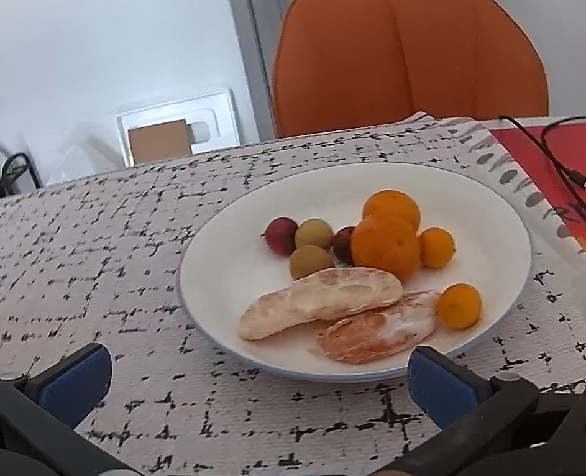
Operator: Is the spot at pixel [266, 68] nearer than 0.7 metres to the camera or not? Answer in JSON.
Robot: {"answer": false}
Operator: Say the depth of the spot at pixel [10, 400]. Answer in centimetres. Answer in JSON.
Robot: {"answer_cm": 7.2}
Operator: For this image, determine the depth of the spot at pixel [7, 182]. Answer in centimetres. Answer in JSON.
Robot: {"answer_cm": 164.6}
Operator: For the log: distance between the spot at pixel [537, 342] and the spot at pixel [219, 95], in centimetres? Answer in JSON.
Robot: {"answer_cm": 160.7}
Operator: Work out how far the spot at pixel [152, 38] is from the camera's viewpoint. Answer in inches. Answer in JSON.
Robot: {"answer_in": 61.4}
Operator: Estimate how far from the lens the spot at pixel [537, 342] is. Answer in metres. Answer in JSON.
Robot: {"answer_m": 0.219}
